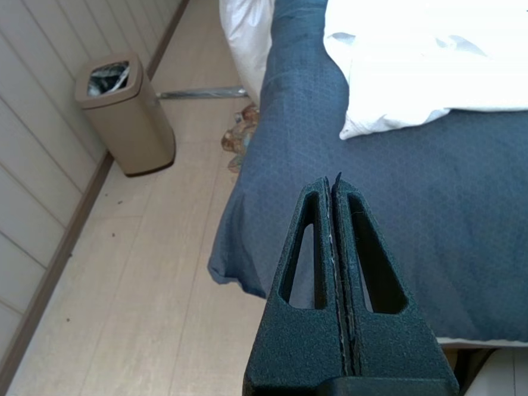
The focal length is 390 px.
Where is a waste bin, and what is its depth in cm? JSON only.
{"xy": [122, 117], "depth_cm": 123.3}
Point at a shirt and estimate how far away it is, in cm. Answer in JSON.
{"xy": [450, 63], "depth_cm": 38.7}
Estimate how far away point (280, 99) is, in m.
0.428
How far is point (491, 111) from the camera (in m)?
0.358
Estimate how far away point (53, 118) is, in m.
1.210
